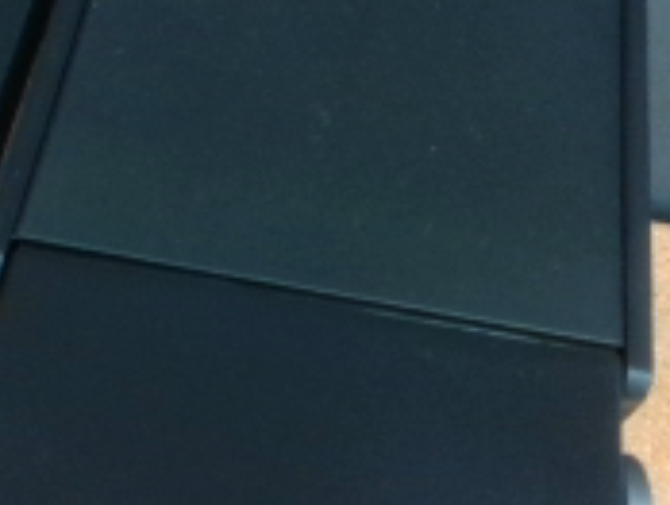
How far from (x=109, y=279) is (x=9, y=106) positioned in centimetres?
4.4

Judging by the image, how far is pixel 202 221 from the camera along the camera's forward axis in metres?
0.211

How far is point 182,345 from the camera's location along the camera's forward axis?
0.655 feet

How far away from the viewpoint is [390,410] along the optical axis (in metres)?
0.199

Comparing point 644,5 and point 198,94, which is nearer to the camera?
point 198,94

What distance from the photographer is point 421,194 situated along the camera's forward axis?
22.1cm

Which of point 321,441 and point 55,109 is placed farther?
point 55,109

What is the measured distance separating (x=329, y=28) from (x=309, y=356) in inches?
2.82

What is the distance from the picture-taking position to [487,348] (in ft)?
0.680

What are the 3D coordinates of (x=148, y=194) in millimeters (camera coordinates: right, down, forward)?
(-34, -10, 212)

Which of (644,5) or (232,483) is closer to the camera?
(232,483)

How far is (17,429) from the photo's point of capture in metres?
0.189

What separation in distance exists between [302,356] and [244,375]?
0.010 meters

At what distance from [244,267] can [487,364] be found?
45mm

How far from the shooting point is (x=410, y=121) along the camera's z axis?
22.8 cm

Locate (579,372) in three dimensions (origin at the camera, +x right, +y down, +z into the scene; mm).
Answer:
(43, 21, 208)

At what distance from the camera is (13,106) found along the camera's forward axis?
0.223 m

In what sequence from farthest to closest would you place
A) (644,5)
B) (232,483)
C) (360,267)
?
(644,5) > (360,267) > (232,483)

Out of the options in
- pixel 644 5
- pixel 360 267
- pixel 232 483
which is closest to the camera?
pixel 232 483

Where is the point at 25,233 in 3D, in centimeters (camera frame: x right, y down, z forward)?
(-5.4, -0.3, 20.5)

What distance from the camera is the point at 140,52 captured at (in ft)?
0.743

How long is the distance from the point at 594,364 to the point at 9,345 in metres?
0.100
